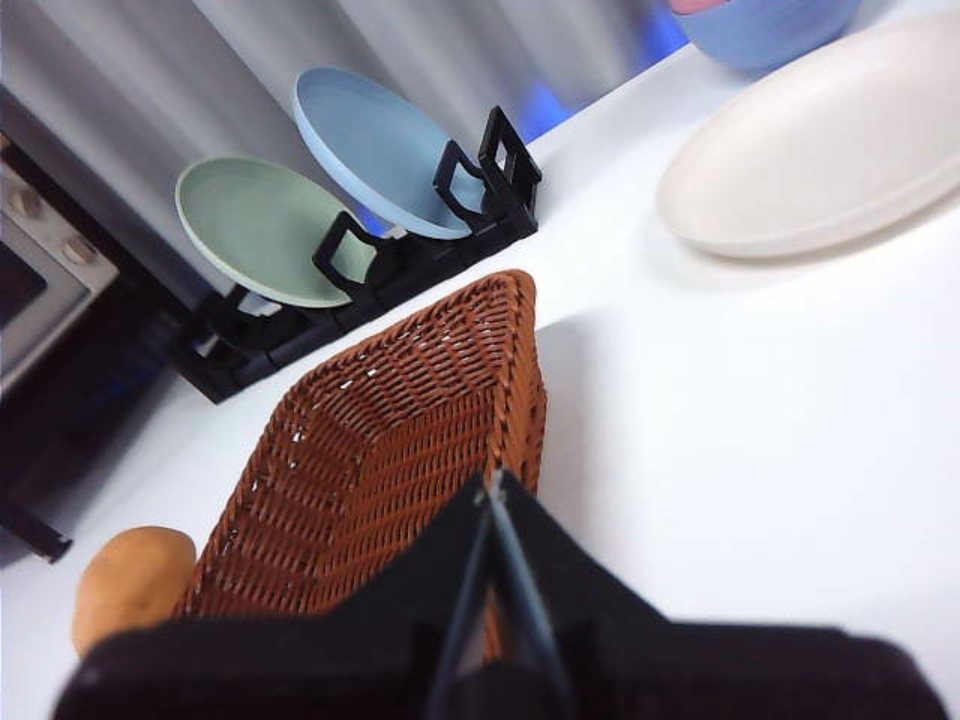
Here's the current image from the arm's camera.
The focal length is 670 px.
gripper-closest of the cream plate at (810, 143) and the potato at (132, 587): the potato
